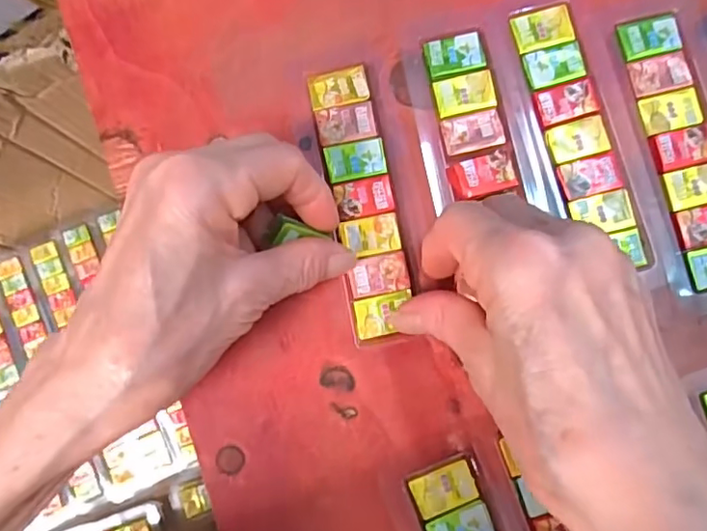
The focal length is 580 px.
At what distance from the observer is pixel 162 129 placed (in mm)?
259

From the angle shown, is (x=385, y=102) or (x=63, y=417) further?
(x=385, y=102)

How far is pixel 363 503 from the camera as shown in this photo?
0.241 metres

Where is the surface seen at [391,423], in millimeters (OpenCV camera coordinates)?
(16, 67, 245)

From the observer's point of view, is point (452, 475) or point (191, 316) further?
point (452, 475)

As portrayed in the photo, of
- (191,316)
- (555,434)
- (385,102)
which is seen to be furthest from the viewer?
(385,102)

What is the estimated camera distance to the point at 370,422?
0.245 meters

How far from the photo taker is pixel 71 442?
181 mm

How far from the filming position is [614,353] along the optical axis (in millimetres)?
163

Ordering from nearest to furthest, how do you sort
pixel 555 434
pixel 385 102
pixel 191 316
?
pixel 555 434 → pixel 191 316 → pixel 385 102

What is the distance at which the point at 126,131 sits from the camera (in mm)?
259

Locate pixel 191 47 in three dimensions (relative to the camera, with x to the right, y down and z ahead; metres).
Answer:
(-0.074, -0.100, 0.264)

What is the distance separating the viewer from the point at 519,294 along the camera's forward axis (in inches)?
6.54

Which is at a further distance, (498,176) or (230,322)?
(498,176)

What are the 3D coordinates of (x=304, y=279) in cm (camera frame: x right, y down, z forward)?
(-1.9, 0.5, 22.0)

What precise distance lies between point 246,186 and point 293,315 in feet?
0.256

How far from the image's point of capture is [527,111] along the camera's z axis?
249 mm

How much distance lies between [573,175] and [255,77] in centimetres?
14.7

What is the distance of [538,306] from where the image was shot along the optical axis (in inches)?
6.47

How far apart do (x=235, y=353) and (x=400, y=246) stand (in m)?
0.085

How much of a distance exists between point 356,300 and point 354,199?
0.043 meters

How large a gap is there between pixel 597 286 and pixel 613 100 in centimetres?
11.9

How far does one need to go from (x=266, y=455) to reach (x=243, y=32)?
0.189 meters
